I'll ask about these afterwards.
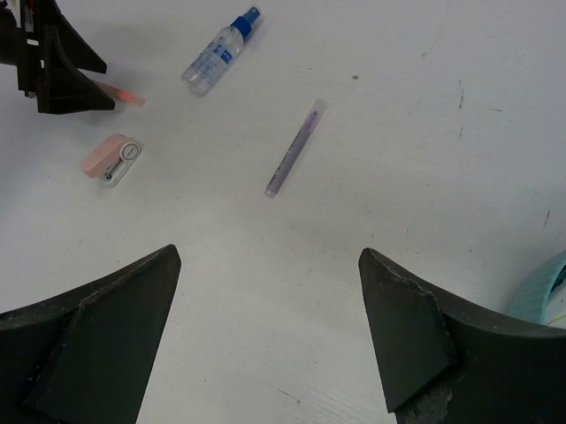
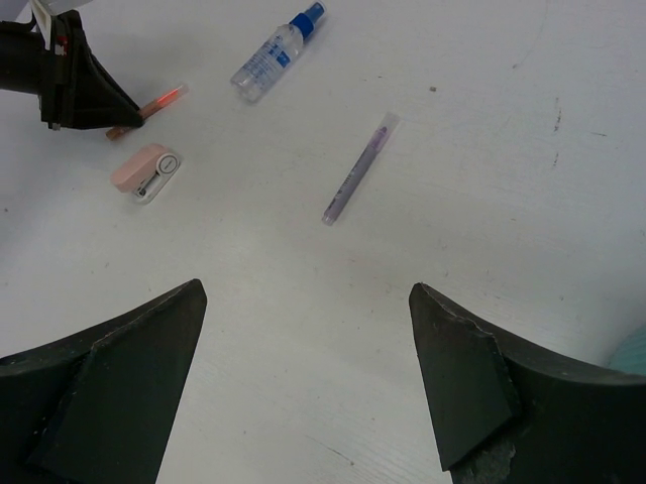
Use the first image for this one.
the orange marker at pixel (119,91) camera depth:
48 cm
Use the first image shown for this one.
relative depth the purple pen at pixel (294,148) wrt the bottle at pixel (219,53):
-6 cm
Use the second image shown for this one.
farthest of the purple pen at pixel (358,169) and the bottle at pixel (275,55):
the bottle
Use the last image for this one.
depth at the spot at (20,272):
45 cm
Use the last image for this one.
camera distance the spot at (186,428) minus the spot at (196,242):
-6 cm
